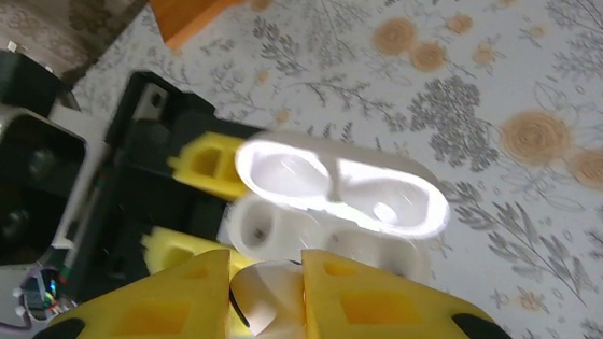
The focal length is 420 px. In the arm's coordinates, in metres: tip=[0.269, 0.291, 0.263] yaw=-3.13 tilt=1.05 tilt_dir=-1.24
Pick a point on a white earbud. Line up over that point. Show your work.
White earbud: at (275, 310)
Spot straight below the gripper: (266, 270)
Gap right in the image ≈ 0.006 m
Gap up in the image ≈ -0.008 m
Image right, in the arm's axes = (cos(yaw), sin(yaw)) = (cos(-3.13), sin(-3.13)) = (-1.000, -0.012)
Image up, in the arm's axes = (-sin(yaw), cos(yaw)) = (0.012, -1.000)
Move = gap right * image right + gap up * image up = 0.006 * (-1.000, -0.012) + (-0.008) * (0.012, -1.000) = (-0.006, 0.008) m
Target = tip + move = (0.269, 0.291) + (-0.006, 0.008) = (0.263, 0.299) m
Distance to move = sqrt((-0.006)^2 + 0.008^2) = 0.010 m
Already lined up (within 0.02 m)? 0.010 < 0.02, so yes
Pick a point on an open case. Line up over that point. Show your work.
Open case: at (345, 201)
Spot straight below the gripper: (266, 270)
Gap right in the image ≈ 0.012 m
Gap up in the image ≈ 0.022 m
Image right, in the arm's axes = (cos(yaw), sin(yaw)) = (cos(-3.13), sin(-3.13)) = (-1.000, -0.012)
Image up, in the arm's axes = (-sin(yaw), cos(yaw)) = (0.012, -1.000)
Move = gap right * image right + gap up * image up = 0.012 * (-1.000, -0.012) + 0.022 * (0.012, -1.000) = (-0.012, -0.022) m
Target = tip + move = (0.269, 0.291) + (-0.012, -0.022) = (0.257, 0.269) m
Distance to move = sqrt((-0.012)^2 + (-0.022)^2) = 0.025 m
Already lined up (within 0.02 m)? 0.025 >= 0.02, so no
